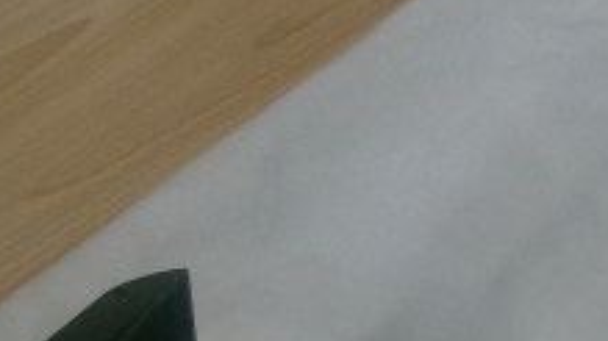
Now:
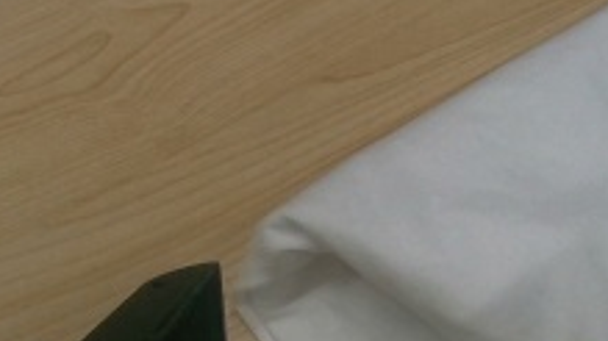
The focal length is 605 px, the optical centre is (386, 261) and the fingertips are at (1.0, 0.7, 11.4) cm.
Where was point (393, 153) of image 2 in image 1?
[51, 283]
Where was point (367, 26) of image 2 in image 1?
[82, 129]
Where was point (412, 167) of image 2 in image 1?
[65, 296]
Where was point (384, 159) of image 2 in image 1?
[41, 290]
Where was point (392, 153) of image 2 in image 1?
[50, 283]
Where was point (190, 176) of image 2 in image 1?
out of view
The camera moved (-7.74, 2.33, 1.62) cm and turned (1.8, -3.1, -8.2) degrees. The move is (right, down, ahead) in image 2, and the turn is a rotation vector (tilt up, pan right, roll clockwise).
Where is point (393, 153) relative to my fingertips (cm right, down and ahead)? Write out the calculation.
Same point in image 1: (51, 283)
Lens distortion: small
Without the rotation = (51, 283) rotated by (-1.8, 3.1, 8.2) degrees = (91, 257)
Disparity in x = 91 - 393 = -302 px
Pixels from centre = 91 - 386 = -295 px
Depth = (focal length · move right - pixels from centre · move ahead) / disparity = (605 · (-7.74) - (-295) · 1.62) / (-302) = (-4682.7 - (-477.9)) / (-302) = -4204.8 / (-302) = 13.9 cm
Right of the camera = (x - centre x) · depth / focal length = (393 - 386) · 13.9 / 605 = 0.2 cm
Down from the camera = (y - centre y) · depth / focal length = (153 - 261) · 13.9 / 605 = -2.5 cm
Offset = (right, down, depth) - fingertips = (0.2, -2.5, 13.9) - (1.0, 0.7, 11.4) = (-0.8, -3.2, 2.5) cm
Is that point where the fingertips would close? no
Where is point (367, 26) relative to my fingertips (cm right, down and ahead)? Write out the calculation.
Same point in image 1: (82, 129)
Lens distortion: small
Without the rotation = (82, 129) rotated by (-1.8, 3.1, 8.2) degrees = (144, 113)
Disparity in x = 144 - 367 = -223 px
Pixels from centre = 144 - 386 = -242 px
Depth = (focal length · move right - pixels from centre · move ahead) / disparity = (605 · (-7.74) - (-242) · 1.62) / (-223) = (-4682.7 - (-392.04)) / (-223) = -4290.66 / (-223) = 19.2 cm
Right of the camera = (x - centre x) · depth / focal length = (367 - 386) · 19.2 / 605 = -0.6 cm
Down from the camera = (y - centre y) · depth / focal length = (26 - 261) · 19.2 / 605 = -7.5 cm
Offset = (right, down, depth) - fingertips = (-0.6, -7.5, 19.2) - (1.0, 0.7, 11.4) = (-1.6, -8.2, 7.8) cm
Is that point where the fingertips would close? no
